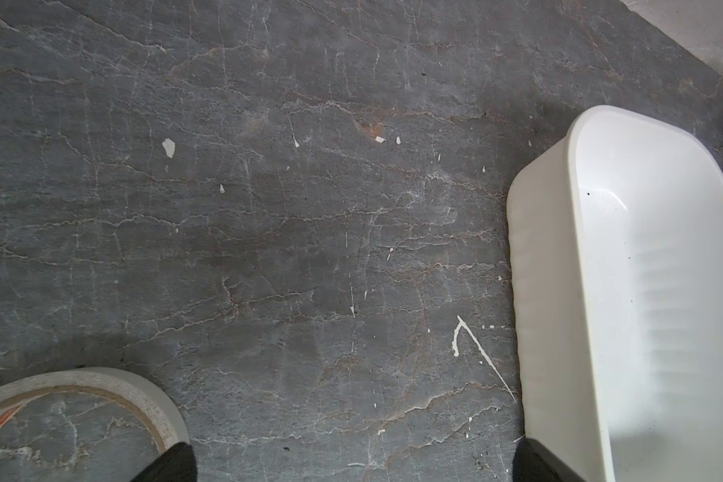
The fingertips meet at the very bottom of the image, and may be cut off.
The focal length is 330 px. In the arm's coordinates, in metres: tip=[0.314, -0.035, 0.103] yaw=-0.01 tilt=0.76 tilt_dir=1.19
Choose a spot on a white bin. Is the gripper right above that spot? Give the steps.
White bin: at (650, 401)
Spot straight below the gripper: (300, 419)
Offset right in the picture: about 0.284 m
Offset up in the picture: about 0.000 m
Picture right, in the arm's axes = (cos(yaw), sin(yaw)) = (cos(-0.01), sin(-0.01)) = (1.000, -0.010)
Picture up, in the arm's axes = (-sin(yaw), cos(yaw)) = (0.010, 1.000)
Move = offset right * picture right + offset up * picture up = 0.284 * (1.000, -0.010) + 0.000 * (0.010, 1.000) = (0.284, -0.003) m
Goal = tip + move = (0.314, -0.035) + (0.284, -0.003) = (0.598, -0.038) m
Length of the move = sqrt(0.284^2 + (-0.003)^2) = 0.284 m
Lined up (within 0.02 m)? 0.284 >= 0.02, so no
